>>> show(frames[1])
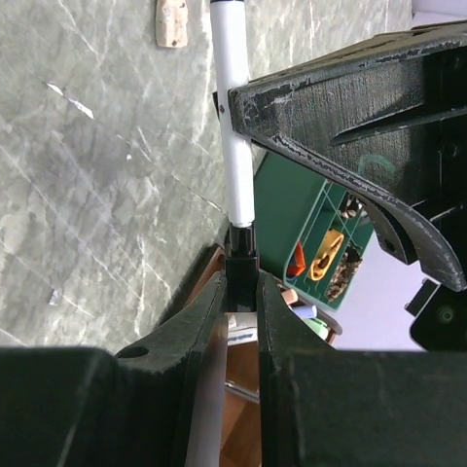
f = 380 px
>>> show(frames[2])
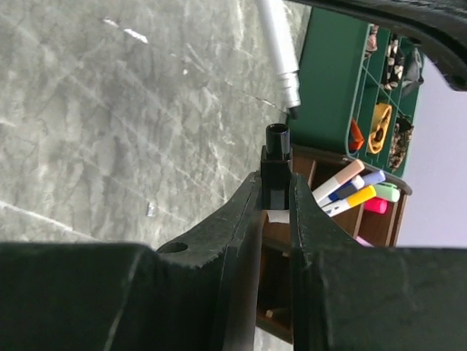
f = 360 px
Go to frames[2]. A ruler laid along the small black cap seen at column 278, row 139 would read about 1.4 centimetres.
